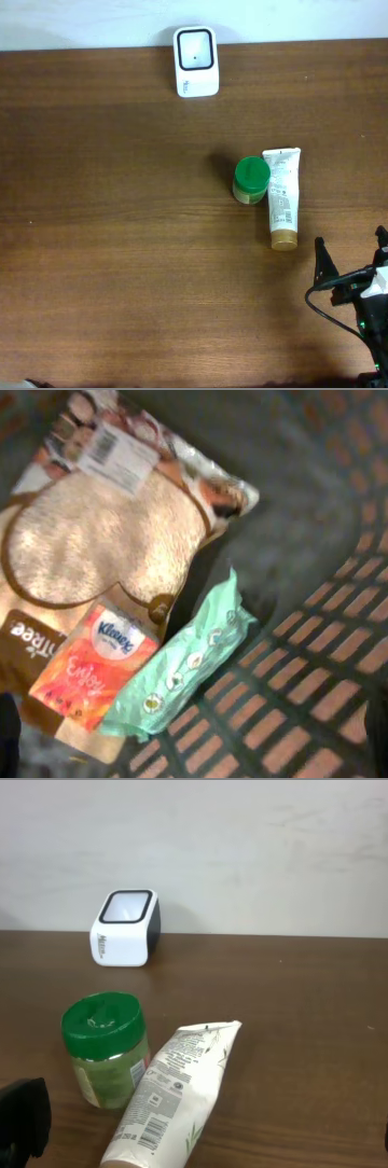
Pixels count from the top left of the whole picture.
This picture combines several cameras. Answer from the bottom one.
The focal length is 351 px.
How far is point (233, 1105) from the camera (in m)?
0.306
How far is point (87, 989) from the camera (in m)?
0.494
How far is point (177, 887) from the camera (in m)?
0.614
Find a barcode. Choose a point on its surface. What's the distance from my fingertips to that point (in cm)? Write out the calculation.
Where the fingertips would meet: at (212, 1101), depth ≈ 9.5 cm
Barcode: at (146, 1130), depth ≈ 23.4 cm
Ahead = object depth - fingertip depth = 23.4 - 9.5 = 13.9 cm
Right of the fingertips ≈ -4.4 cm
Down from the fingertips ≈ 7.1 cm
Straight-line distance = √(ahead² + right² + down²) = √(13.9² + (-4.4)² + 7.1²) = 16.2 cm
